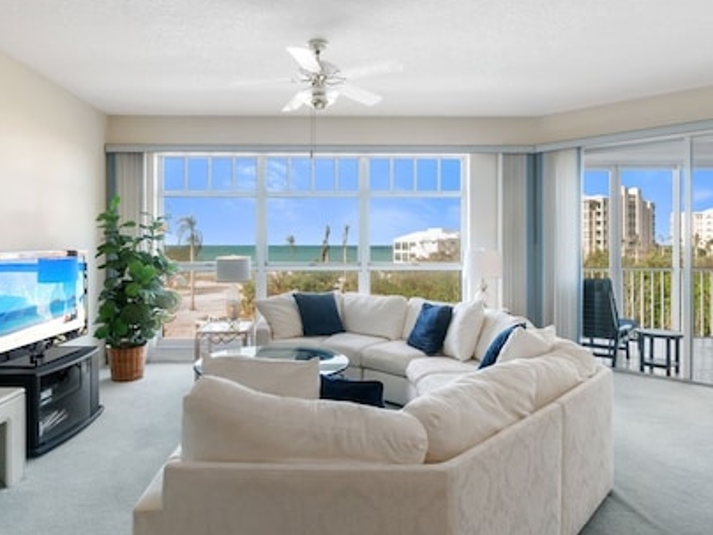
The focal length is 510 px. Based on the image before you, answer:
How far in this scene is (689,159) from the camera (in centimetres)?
512

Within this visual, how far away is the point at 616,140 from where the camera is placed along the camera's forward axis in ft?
17.6

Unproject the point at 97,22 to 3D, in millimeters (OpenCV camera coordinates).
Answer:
(-1689, -1600, 3163)

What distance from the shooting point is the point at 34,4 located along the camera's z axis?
2909 millimetres

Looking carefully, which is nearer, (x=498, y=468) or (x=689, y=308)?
(x=498, y=468)

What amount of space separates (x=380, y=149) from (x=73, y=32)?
11.1 ft

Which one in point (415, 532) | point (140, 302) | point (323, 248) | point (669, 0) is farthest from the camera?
point (323, 248)

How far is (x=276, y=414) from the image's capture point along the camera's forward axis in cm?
162

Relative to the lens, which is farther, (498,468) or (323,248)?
(323,248)

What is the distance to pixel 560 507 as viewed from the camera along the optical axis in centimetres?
219

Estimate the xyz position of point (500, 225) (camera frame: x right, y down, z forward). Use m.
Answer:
(1.71, -0.51, 6.13)

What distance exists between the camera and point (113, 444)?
3.39 meters

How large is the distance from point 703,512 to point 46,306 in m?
4.34

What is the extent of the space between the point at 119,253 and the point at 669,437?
4805 millimetres

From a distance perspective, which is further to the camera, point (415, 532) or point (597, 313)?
point (597, 313)

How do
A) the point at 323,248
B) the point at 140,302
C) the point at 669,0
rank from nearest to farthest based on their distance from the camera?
the point at 669,0 < the point at 140,302 < the point at 323,248

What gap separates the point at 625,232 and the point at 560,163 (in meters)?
1.53

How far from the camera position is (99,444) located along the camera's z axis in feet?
11.1

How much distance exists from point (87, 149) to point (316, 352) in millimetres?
3343

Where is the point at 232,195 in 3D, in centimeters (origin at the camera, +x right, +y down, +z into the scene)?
(-151, -88, 600)

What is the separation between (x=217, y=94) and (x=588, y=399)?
13.6 feet

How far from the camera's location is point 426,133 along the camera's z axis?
5924 millimetres

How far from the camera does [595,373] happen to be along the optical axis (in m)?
2.71
